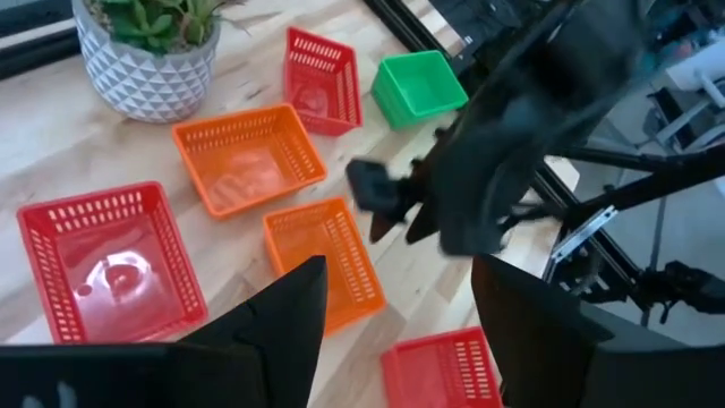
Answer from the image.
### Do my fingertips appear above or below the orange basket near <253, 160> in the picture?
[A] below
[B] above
A

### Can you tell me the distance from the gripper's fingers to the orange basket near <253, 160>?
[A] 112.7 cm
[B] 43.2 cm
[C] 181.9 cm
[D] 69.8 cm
B

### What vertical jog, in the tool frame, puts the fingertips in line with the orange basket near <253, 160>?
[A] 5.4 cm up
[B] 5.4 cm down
B

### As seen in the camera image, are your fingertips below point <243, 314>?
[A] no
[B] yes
A

